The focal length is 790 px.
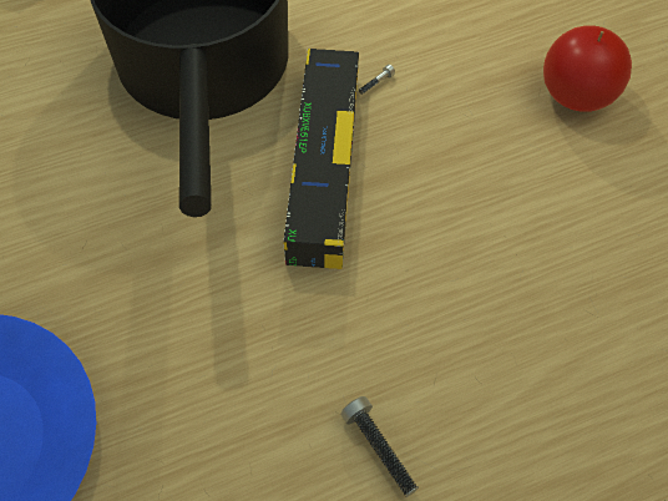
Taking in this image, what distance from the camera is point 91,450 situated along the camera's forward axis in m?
0.557

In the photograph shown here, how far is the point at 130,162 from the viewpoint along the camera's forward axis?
2.302ft

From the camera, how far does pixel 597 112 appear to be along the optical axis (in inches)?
28.90

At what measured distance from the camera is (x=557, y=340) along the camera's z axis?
62.1 cm

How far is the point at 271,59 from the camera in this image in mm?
707

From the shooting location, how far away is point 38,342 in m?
0.599

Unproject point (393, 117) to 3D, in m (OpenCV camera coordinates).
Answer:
(0.054, -0.122, 0.729)

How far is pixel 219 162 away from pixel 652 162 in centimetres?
38.5

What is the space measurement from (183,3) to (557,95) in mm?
375

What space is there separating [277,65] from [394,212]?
178 millimetres

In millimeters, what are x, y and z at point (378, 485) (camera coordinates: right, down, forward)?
(32, 168, 566)

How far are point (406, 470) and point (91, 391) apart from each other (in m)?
0.234

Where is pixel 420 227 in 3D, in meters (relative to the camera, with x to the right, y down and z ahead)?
(0.073, -0.019, 0.671)

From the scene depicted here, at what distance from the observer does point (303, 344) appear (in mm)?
618

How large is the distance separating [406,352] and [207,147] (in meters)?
0.217

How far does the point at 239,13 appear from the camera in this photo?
78.6 cm

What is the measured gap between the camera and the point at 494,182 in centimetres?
69.5
